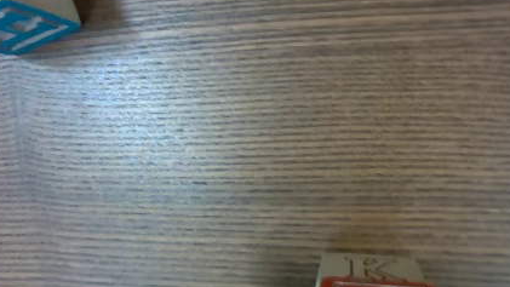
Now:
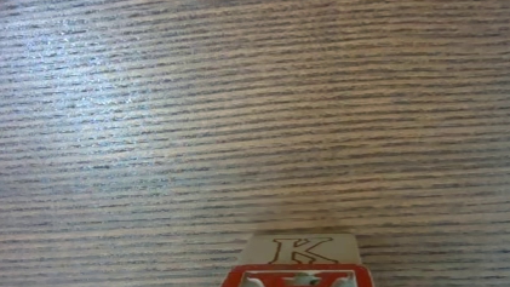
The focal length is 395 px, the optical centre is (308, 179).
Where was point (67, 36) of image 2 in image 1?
[184, 72]
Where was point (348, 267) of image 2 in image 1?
[419, 285]
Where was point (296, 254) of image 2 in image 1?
[368, 271]
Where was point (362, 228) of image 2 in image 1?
[422, 253]
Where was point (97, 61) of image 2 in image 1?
[206, 94]
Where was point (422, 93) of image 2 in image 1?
[484, 140]
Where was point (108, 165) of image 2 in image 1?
[205, 181]
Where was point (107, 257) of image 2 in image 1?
[195, 260]
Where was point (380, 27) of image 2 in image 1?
[452, 81]
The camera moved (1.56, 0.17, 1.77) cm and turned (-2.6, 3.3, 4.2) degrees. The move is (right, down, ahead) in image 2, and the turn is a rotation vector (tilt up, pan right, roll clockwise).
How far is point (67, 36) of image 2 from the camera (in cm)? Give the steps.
In image 1: (184, 72)
Lens distortion: small
Corrected for the turn = (184, 72) rotated by (2.6, -3.3, -4.2) degrees = (148, 61)
Shift in x = 148 - 67 = 81 px
Pixels from centre = 148 - 308 = -160 px
Depth = (focal length * move right - pixels from centre * move ahead) / shift = (395 * 1.56 - (-160) * 1.77) / 81 = (616.2 - (-283.2)) / 81 = 899.4 / 81 = 11.1 cm
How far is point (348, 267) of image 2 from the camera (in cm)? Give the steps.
In image 1: (419, 285)
Lens distortion: small
Corrected for the turn = (419, 285) rotated by (2.6, -3.3, -4.2) degrees = (400, 257)
Shift in x = 400 - 348 = 52 px
Pixels from centre = 400 - 308 = 92 px
Depth = (focal length * move right - pixels from centre * move ahead) / shift = (395 * 1.56 - 92 * 1.77) / 52 = (616.2 - 162.84) / 52 = 453.36 / 52 = 8.7 cm
